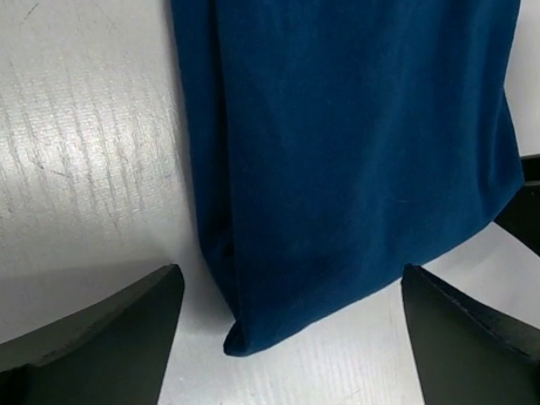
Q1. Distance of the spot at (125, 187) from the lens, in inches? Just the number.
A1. 5.4

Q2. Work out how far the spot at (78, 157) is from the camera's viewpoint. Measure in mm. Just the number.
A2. 129

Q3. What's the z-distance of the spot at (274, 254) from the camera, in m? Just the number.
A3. 0.157

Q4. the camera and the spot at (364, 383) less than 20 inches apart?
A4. Yes.

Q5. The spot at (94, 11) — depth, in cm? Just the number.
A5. 12.7

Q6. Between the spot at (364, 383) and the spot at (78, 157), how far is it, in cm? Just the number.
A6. 16.8

